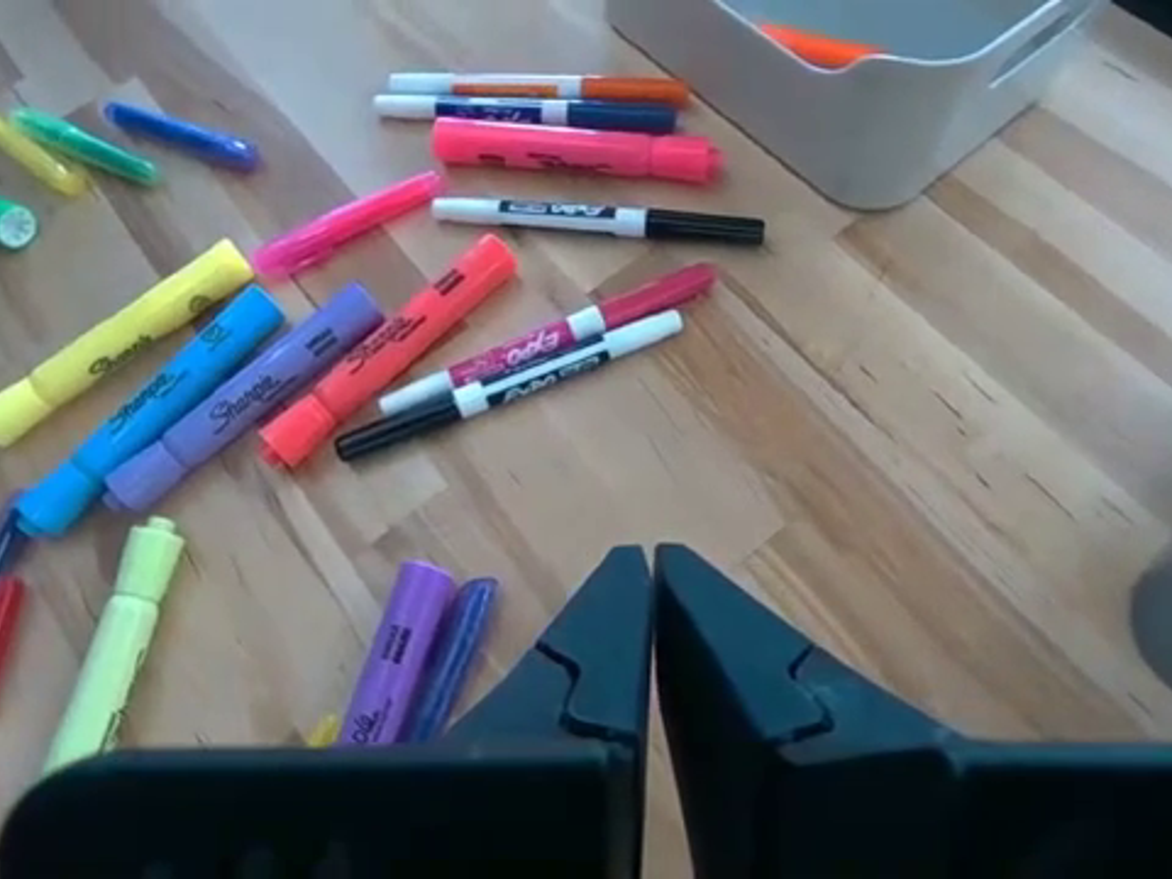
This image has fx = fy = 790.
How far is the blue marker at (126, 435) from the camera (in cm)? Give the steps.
True size ≈ 12.1 cm
Opposite edges: (25, 530), (272, 301)
Apparent size = √((272 - 25)² + (530 - 301)²) = 337 px
Depth = focal length · true size / apparent size = 790 · 12.1 / 337 = 28.4 cm
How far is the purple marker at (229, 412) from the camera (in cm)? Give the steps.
True size ≈ 11.9 cm
Opposite edges: (111, 506), (371, 300)
Apparent size = √((371 - 111)² + (506 - 300)²) = 332 px
Depth = focal length · true size / apparent size = 790 · 11.9 / 332 = 28.3 cm
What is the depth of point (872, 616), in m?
0.26
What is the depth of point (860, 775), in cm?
4.4
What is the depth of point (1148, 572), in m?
0.26
